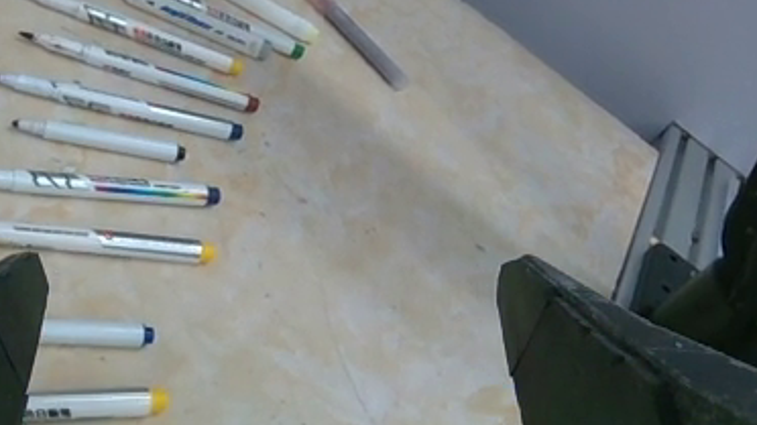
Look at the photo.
In this picture, the pen near <17, 181> is left of the gripper or right? Answer: Left
How far forward until the jaws are level with the pen near <17, 181>? Answer: 13.8 cm
